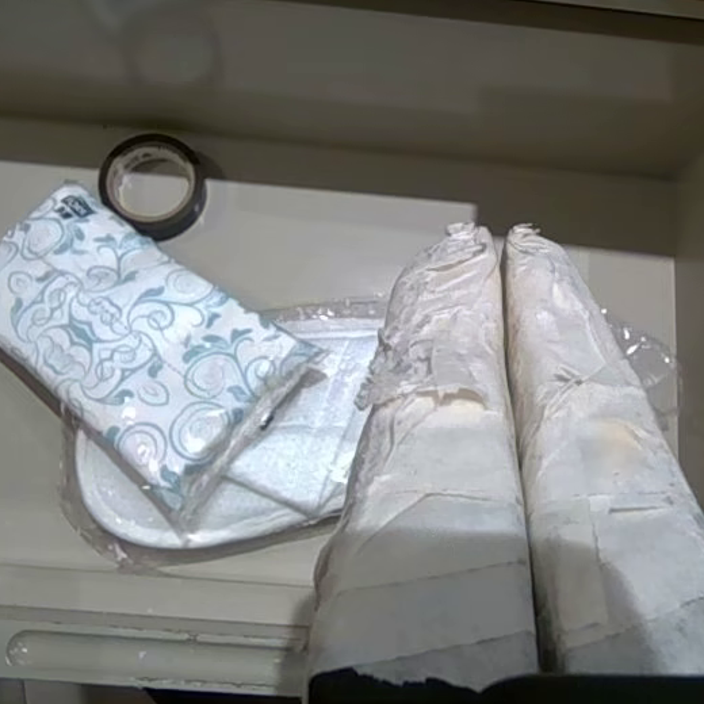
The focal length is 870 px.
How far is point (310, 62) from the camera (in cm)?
46.1
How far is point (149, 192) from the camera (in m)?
0.544
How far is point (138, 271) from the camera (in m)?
0.476
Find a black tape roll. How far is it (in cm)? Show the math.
Position in the image: (149, 148)
Endpoints: (115, 149), (197, 217)
Span in the image = sqrt((197 - 115)^2 + (217 - 149)^2) = 107 px
Physical span: about 6.9 cm
Depth = focal length * physical span / span in the image = 870 * 6.9 / 107 = 56.1 cm
